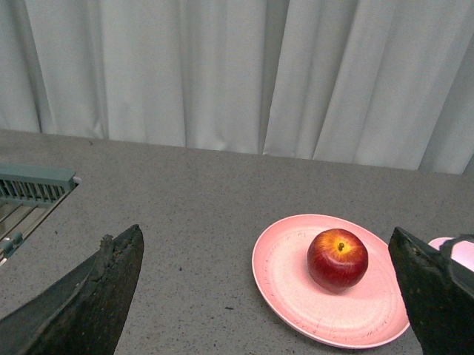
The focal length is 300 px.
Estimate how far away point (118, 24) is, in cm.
62.6
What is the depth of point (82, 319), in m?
0.067
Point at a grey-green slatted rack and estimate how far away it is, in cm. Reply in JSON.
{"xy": [32, 190], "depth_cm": 63.6}
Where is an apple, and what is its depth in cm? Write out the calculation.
Pixel: (338, 255)
Endpoints: (315, 281), (358, 238)
Apparent span = √((358 − 315)² + (281 − 238)²) = 61 px
Physical span ≈ 8.2 cm
Depth = focal length × physical span ÷ apparent span = 300 × 8.2 ÷ 61 = 40.3 cm
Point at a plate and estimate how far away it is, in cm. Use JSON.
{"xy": [364, 317], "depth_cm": 38.3}
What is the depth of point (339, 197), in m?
0.621
